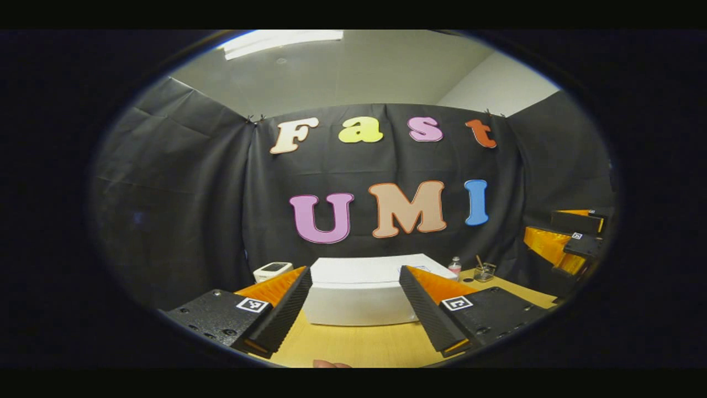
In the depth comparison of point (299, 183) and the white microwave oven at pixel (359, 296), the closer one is the white microwave oven at pixel (359, 296).
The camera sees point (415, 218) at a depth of 0.76 metres.
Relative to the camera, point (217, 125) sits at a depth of 0.61 metres.
